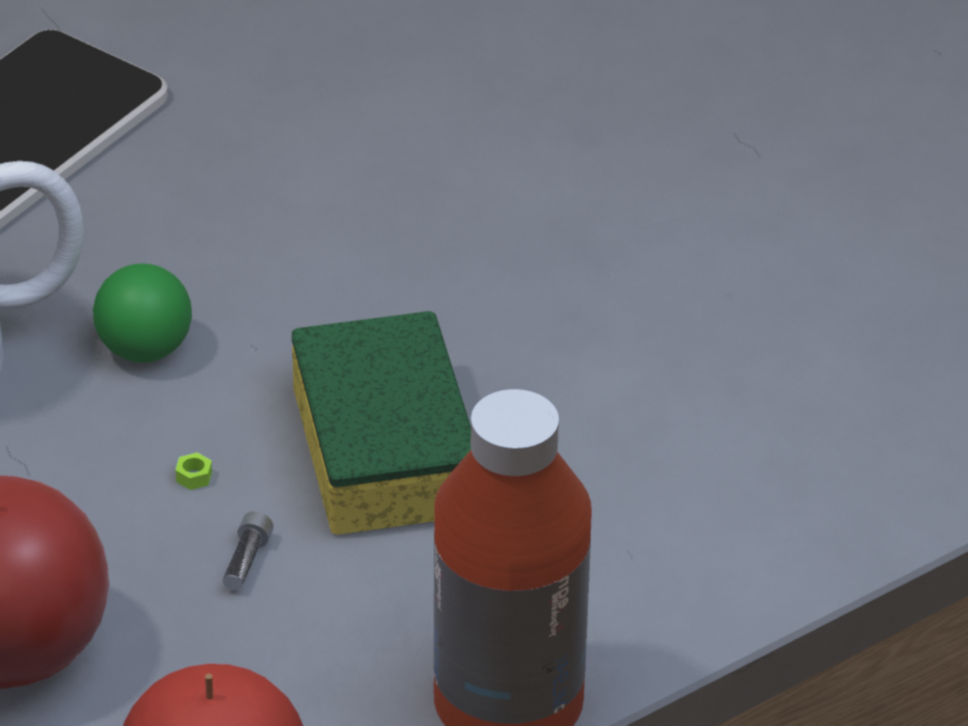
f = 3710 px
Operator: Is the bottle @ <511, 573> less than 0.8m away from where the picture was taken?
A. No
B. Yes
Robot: A
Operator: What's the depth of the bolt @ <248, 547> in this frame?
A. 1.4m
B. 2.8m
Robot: A
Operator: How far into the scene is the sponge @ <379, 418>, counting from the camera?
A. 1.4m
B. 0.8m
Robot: A
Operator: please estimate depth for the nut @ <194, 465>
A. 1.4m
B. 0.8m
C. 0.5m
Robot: A
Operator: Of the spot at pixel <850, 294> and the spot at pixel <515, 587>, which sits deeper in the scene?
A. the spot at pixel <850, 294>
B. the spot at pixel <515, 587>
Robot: A
